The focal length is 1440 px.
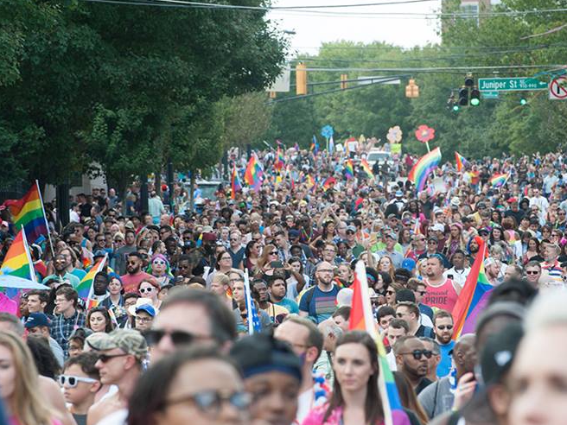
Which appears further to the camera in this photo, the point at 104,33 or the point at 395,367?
the point at 104,33

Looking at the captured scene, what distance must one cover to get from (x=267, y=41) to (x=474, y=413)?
31.6 meters

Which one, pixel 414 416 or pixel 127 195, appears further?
pixel 127 195

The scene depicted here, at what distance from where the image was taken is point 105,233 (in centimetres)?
2440

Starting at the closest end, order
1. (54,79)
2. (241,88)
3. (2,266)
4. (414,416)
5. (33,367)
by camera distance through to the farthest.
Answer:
(33,367)
(414,416)
(2,266)
(54,79)
(241,88)

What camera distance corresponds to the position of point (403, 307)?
1193 cm

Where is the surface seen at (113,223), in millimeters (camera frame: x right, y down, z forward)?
(-3281, 208, 27936)

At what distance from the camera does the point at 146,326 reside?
38.8ft

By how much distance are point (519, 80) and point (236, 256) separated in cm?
3130

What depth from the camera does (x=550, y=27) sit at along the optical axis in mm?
54766

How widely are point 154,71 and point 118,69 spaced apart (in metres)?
0.87

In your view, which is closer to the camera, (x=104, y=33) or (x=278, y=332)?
(x=278, y=332)

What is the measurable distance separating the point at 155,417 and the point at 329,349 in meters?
7.29

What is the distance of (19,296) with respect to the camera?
15.7 metres

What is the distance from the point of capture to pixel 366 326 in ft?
24.1

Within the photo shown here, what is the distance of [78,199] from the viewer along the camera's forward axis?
39.5 m

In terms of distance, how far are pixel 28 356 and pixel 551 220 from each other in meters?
26.8

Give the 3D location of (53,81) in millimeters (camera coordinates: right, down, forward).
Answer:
(-4353, -2475, 27321)

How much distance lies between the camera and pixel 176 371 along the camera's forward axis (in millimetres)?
3336

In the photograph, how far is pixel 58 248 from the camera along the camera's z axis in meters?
20.2

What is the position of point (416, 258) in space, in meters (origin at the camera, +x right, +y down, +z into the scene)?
(2.04, 0.71, 22.14)

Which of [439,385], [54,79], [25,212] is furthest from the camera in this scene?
[54,79]

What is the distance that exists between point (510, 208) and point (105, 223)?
11.6 meters
